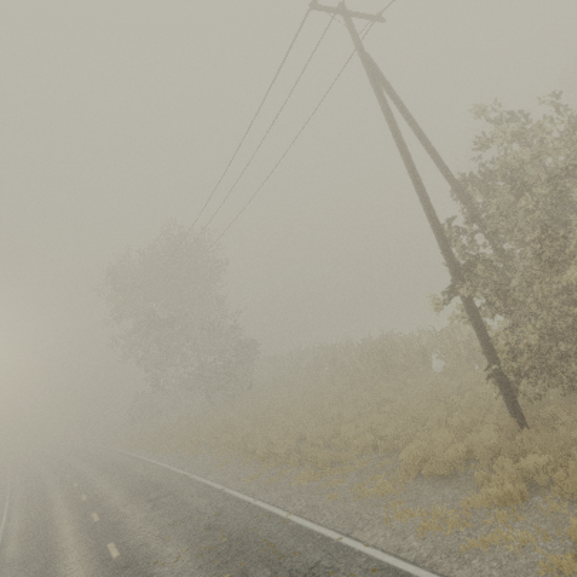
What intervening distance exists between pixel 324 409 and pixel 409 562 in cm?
1222

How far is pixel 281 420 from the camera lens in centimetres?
2147

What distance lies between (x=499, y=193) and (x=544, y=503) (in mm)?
7790

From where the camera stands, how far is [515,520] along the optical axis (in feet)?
27.9

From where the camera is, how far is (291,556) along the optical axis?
9827 millimetres

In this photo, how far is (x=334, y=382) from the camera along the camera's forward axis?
26.8 metres

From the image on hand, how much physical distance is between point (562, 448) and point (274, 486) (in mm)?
8275

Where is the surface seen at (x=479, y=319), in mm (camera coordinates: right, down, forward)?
(4602, 687, 11456)

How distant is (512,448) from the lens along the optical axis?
34.2 ft

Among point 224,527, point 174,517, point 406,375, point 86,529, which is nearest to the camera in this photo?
point 224,527

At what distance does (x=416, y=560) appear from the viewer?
844cm

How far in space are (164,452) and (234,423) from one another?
470cm

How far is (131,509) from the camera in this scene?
17.4 metres

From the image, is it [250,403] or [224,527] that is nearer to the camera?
[224,527]

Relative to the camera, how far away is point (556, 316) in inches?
450

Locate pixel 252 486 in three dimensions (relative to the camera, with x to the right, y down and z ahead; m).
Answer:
(-1.19, 6.23, 15.50)

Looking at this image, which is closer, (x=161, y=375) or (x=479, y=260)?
(x=479, y=260)

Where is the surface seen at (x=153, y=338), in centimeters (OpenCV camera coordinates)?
(-951, 332, 3211)

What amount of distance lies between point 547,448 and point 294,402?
1704cm

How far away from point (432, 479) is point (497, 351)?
3330 mm

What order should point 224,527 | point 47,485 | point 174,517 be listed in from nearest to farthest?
1. point 224,527
2. point 174,517
3. point 47,485

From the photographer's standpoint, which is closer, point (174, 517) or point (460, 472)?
point (460, 472)
